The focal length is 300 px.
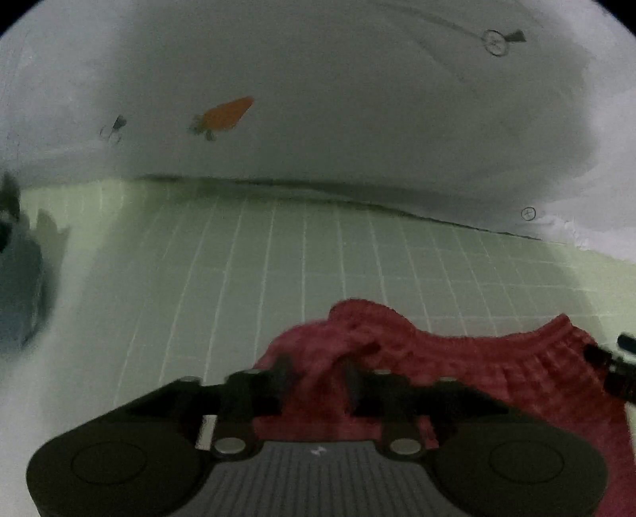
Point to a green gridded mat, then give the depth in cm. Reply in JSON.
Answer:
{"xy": [278, 258], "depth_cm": 29.8}

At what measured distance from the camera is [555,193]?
12.28 inches

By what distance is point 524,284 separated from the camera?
0.312 metres

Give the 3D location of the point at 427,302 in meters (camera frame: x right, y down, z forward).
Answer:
(0.105, 0.019, 0.279)

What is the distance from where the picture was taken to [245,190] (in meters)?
0.344

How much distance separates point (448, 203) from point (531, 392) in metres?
0.248

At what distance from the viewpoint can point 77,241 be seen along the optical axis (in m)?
0.293

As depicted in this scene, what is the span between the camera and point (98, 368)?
0.200 m

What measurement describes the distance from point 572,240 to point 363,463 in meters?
0.563

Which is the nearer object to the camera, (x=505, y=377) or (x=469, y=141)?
(x=505, y=377)

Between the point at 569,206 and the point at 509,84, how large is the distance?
25.8 cm

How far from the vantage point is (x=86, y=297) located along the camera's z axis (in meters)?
0.244

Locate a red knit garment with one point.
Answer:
[478,364]

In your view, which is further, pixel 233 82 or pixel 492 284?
pixel 492 284

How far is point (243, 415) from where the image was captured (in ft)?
0.233

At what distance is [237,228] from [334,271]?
121mm

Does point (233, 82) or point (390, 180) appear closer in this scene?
point (233, 82)

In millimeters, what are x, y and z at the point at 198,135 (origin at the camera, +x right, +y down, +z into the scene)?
(-119, -144, 246)

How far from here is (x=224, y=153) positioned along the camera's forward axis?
0.273 m
